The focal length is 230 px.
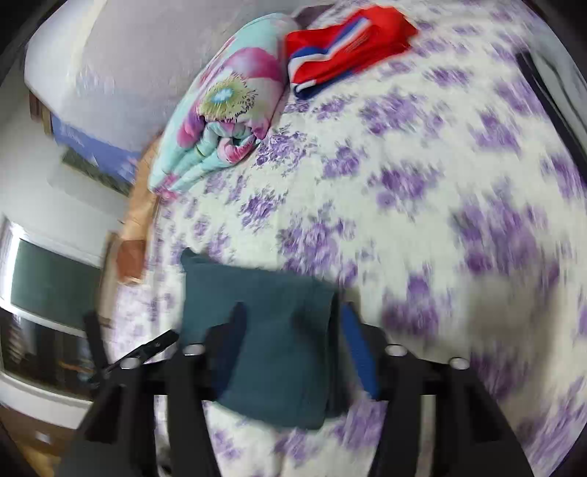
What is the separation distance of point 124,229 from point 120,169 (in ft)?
2.74

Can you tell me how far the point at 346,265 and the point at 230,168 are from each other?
27.9 cm

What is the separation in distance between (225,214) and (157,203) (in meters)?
0.43

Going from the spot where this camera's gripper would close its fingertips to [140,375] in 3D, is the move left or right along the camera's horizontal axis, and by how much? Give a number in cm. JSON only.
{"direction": "left", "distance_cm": 5.3}

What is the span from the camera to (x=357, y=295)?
16.6 centimetres

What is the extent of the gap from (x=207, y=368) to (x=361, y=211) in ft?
0.54

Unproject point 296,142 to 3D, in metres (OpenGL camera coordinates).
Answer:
(0.002, 0.138, -0.268)

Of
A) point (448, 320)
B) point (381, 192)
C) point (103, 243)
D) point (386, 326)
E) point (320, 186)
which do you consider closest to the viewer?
point (448, 320)

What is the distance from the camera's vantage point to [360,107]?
8.65 inches

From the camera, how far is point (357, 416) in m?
0.13

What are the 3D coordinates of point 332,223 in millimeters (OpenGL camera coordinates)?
(34, 24, -201)

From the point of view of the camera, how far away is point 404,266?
150 mm

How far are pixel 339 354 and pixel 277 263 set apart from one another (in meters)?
0.11

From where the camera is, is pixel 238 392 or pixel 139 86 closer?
pixel 238 392

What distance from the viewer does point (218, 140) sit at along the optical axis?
322 mm

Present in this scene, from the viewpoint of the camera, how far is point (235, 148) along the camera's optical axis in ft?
1.01

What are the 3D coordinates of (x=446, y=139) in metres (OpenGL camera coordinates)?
(0.132, 0.096, -0.146)

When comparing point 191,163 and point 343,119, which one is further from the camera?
point 191,163

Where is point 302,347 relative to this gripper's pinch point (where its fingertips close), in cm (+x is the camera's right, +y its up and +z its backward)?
(0.5, -4.2, -4.0)

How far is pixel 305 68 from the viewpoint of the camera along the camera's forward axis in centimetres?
27.4

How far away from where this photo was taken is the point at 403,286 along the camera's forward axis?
146 millimetres

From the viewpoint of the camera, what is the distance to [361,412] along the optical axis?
13.1 cm

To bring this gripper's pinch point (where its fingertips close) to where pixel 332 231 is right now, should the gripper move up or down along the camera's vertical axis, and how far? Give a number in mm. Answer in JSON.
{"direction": "up", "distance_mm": 53}

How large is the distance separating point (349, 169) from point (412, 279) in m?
0.12

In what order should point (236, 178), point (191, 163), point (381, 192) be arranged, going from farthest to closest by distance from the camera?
point (191, 163), point (236, 178), point (381, 192)

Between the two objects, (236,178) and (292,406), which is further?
(236,178)

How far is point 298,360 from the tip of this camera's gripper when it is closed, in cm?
6.5
